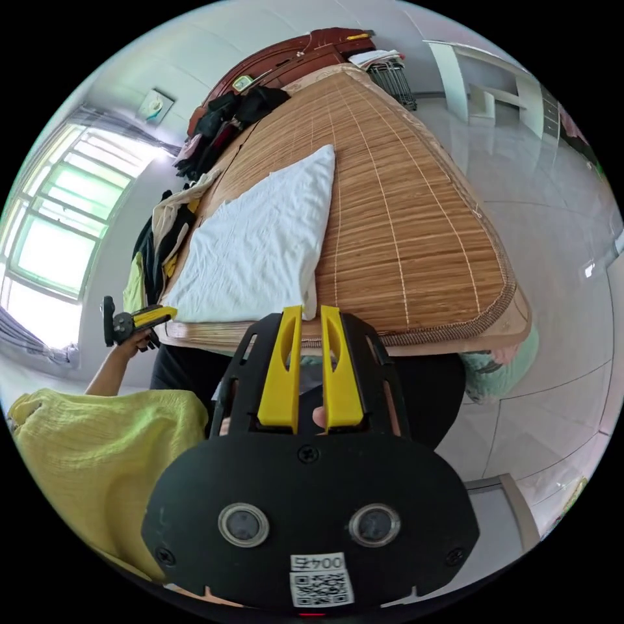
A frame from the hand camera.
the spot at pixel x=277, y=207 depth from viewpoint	33.8cm.
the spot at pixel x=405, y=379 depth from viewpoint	16.0cm.
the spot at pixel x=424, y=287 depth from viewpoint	15.7cm.
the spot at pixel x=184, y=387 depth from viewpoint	42.4cm.
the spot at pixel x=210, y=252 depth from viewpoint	44.3cm.
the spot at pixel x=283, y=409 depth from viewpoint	6.2cm.
